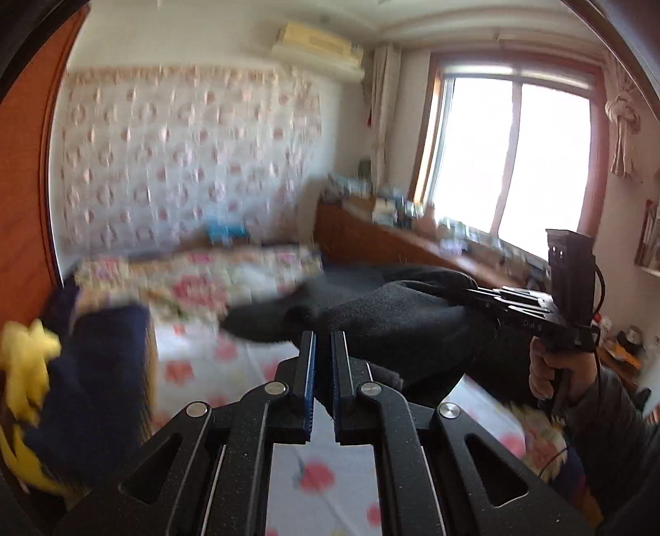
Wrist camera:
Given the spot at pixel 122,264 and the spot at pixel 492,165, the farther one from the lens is the spot at pixel 492,165.
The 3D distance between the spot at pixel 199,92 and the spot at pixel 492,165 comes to 219.6 cm.
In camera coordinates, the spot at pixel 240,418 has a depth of 6.1 cm.
